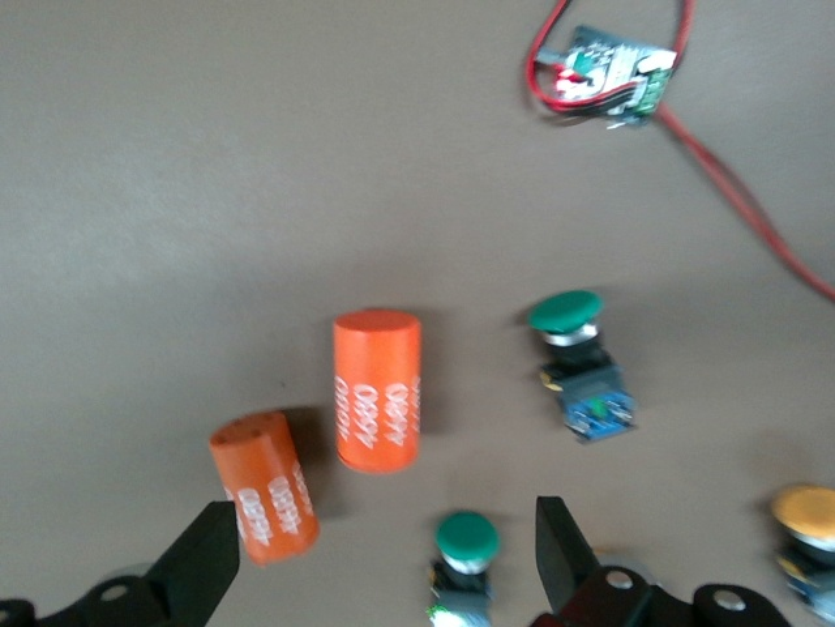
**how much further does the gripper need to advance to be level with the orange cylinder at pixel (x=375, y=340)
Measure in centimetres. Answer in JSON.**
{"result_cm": 9.7}

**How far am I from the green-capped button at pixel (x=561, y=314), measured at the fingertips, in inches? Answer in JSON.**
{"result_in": 5.7}

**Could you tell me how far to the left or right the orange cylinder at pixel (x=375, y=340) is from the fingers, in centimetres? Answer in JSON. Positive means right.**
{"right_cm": -1.3}

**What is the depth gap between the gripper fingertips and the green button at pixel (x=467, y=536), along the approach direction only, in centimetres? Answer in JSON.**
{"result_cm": 13.8}

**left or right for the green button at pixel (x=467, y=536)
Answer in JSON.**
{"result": "right"}

